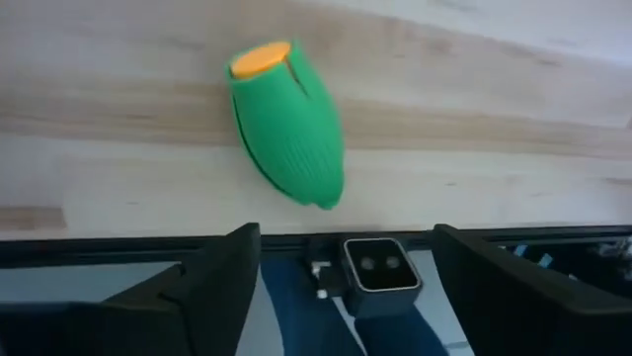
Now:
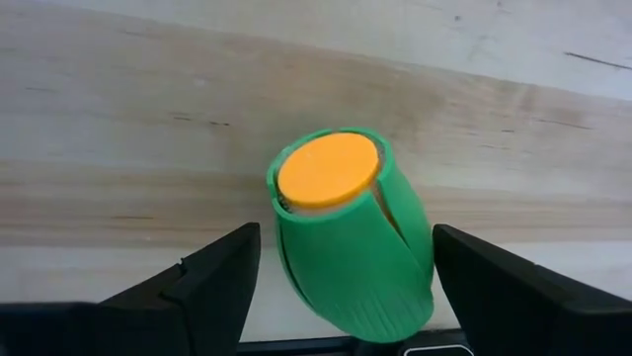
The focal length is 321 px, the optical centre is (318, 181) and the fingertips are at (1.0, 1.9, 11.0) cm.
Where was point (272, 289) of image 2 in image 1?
[244, 180]
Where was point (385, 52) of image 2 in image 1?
out of view
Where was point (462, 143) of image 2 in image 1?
[364, 63]
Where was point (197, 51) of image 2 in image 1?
out of view
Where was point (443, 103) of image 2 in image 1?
[347, 31]
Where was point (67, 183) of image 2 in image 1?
[90, 88]
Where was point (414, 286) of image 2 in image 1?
[321, 136]
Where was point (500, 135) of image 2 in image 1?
[390, 58]
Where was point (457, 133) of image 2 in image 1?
[359, 55]
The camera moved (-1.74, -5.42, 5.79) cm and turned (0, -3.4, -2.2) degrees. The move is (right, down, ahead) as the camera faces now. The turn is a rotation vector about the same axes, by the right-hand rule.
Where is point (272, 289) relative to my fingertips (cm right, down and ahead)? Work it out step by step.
In image 1: (244, 180)
Lens distortion: small
Without the rotation = (244, 180) rotated by (0, 3.4, 2.2) degrees = (264, 178)
Disparity in y = 178 - 289 = -111 px
Pixels from centre = 178 - 181 = -3 px
Depth = (focal length × move down - pixels from centre × move ahead) / disparity = (321 × (-5.42) - (-3) × 5.79) / (-111) = (-1739.82 - (-17.37)) / (-111) = -1722.45 / (-111) = 15.5 cm
Right of the camera = (x - centre x) × depth / focal length = (272 - 318) × 15.5 / 321 = -2.2 cm
Down from the camera = (y - centre y) × depth / focal length = (289 - 181) × 15.5 / 321 = 5.2 cm
From the fingertips = (right, down, depth) - fingertips = (-2.2, 5.2, 15.5) - (1.0, 1.9, 11.0) = (-3.2, 3.3, 4.5) cm
Between the fingers? no
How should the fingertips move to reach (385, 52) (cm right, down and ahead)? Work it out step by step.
In image 1: out of view, so can't triangulate
Depth by eye ≈ 10.6 cm
Right of the camera = (x - centre x) × depth / focal length = (385 - 318) × 10.6 / 321 = 2.2 cm
Down from the camera = (y - centre y) × depth / focal length = (52 - 181) × 10.6 / 321 = -4.3 cm
From the fingertips = (right, down, depth) - fingertips = (2.2, -4.3, 10.6) - (1.0, 1.9, 11.0) = (1.2, -6.2, -0.4) cm
Between the fingers? no
